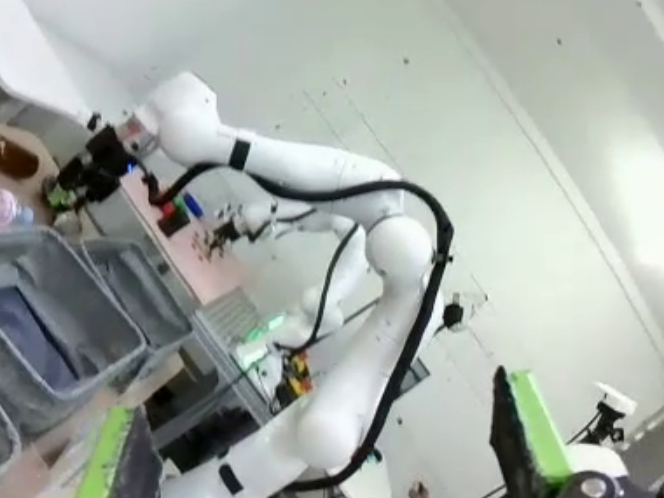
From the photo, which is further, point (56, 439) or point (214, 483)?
point (214, 483)

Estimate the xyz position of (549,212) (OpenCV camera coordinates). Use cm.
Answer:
(130.1, -21.4, 362.7)

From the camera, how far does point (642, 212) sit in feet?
9.681

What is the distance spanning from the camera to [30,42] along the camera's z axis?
1.645 meters

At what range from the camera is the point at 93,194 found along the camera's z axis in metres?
1.084

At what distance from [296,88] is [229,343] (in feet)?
6.142

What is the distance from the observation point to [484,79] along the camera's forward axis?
3.595m

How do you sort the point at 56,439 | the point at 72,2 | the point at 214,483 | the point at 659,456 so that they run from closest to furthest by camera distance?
the point at 56,439, the point at 214,483, the point at 72,2, the point at 659,456

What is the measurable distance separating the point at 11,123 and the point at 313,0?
246.7 centimetres

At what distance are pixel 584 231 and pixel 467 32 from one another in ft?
4.528

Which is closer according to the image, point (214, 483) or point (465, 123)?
point (214, 483)

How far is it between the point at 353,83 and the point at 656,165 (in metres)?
1.788

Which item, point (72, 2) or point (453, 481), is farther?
point (453, 481)

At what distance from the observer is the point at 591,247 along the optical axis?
362.8 centimetres

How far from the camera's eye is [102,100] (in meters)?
2.498

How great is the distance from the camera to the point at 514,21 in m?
2.946

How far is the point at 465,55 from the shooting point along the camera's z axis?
358.8cm

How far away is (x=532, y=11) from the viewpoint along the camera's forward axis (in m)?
2.729

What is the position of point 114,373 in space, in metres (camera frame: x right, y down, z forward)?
(-0.258, 0.149, 0.715)

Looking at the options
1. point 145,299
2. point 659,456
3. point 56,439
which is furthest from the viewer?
point 659,456

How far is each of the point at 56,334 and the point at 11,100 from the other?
893mm

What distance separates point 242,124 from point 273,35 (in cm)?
56.7

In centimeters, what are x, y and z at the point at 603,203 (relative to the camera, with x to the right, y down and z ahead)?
(152.9, -24.7, 333.1)
